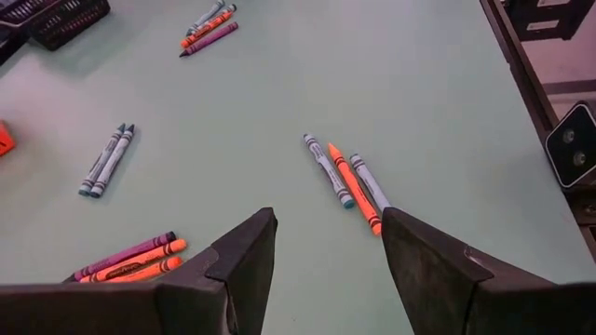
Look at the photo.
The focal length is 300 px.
- Which of the purple crayon @ (164,238) or the orange-red crayon @ (369,212) could be slid left, as the camera sees it, without getting any closer to the other?
A. the purple crayon
B. the orange-red crayon
- A. the purple crayon
- Suppose the lens faces north horizontally: is the purple crayon @ (164,238) more to the east or west of the image centre?
A. west
B. east
- A. west
- To set a cup at the far left of the pair in the image, next to which object should it go, the orange-red crayon @ (369,212) or the orange crayon @ (214,23)?
A. the orange crayon
B. the orange-red crayon
- A. the orange crayon
- A caption banner slides in from one edge of the photo. From which edge, bottom or top, must it come to cover the orange crayon @ (214,23) before the purple crayon @ (164,238)?
A. top
B. bottom
- A. top
